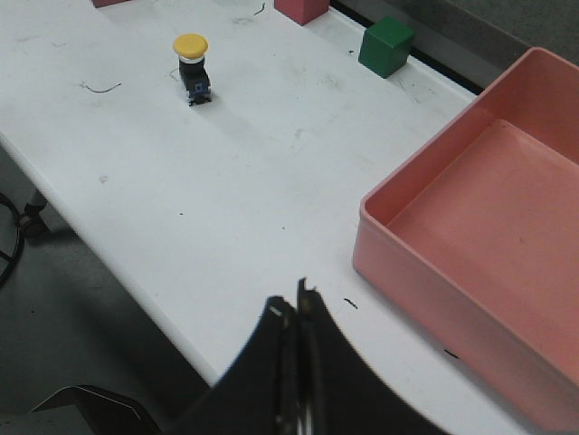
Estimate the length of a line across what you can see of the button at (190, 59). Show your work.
Physical span ≈ 8.1 cm
Edges: (189, 33), (194, 104)
Span in pixels = √((194 - 189)² + (104 - 33)²) = 71 px
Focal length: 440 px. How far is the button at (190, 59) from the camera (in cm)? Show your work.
Distance from the camera = focal length × physical span / span in pixels = 440 × 8.1 / 71 = 50.2 cm
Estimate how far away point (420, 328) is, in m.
0.41
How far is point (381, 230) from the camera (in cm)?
35.4
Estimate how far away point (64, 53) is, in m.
0.58
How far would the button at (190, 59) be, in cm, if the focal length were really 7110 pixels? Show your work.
Distance from the camera = focal length × physical span / span in pixels = 7110 × 8.1 / 71 = 811.1 cm
